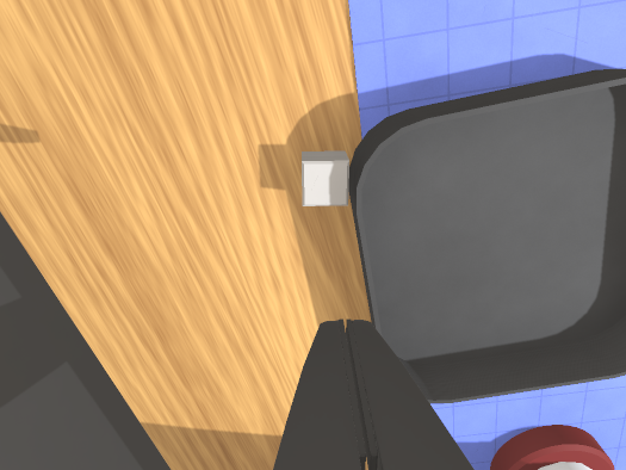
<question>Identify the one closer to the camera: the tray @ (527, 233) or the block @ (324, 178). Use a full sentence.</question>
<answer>When the tray @ (527, 233) and the block @ (324, 178) are compared by distance to the camera, the closer is the block.</answer>
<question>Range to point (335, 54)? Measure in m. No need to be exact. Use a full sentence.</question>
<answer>The z-distance from the camera to point (335, 54) is 0.21 metres.</answer>
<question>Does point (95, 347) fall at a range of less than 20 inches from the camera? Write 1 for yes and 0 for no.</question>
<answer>1</answer>
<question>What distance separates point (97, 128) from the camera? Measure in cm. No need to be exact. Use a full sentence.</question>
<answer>In this image, the depth of point (97, 128) is roughly 22 centimetres.</answer>
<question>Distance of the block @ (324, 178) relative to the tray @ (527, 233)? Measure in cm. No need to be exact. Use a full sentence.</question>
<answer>A straight line from the tray @ (527, 233) to the block @ (324, 178) would be 14 centimetres long.</answer>
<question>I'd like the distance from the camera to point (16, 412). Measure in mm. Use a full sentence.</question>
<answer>Point (16, 412) lies at roughly 448 millimetres from the camera.</answer>
